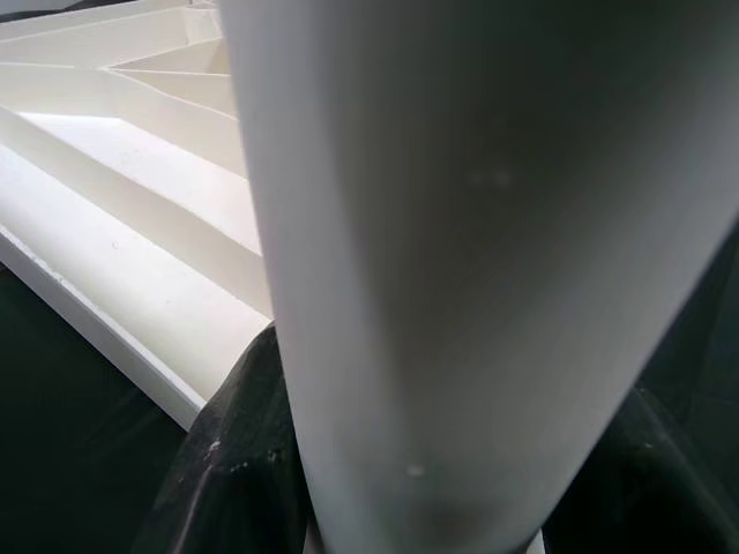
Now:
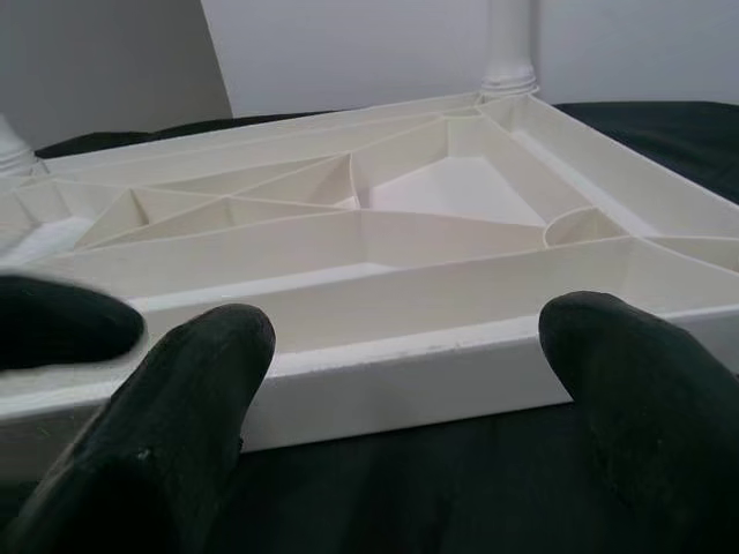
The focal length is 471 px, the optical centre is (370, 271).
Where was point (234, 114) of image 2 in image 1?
out of view
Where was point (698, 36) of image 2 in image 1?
out of view
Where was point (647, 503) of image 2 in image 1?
on the gripper
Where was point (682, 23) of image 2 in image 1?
out of view
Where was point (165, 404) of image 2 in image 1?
on the gripper
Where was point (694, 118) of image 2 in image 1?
out of view
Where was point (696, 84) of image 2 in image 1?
out of view
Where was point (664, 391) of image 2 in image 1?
on the gripper
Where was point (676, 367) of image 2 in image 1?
on the gripper
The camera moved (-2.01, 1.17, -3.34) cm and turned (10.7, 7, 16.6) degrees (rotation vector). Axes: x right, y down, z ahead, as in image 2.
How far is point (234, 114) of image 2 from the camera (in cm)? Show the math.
Match in image 1: out of view, so can't triangulate
Estimated depth ≈ 62.0 cm
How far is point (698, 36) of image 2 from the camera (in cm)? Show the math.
Match in image 1: out of view, so can't triangulate
Estimated depth ≈ 40.9 cm
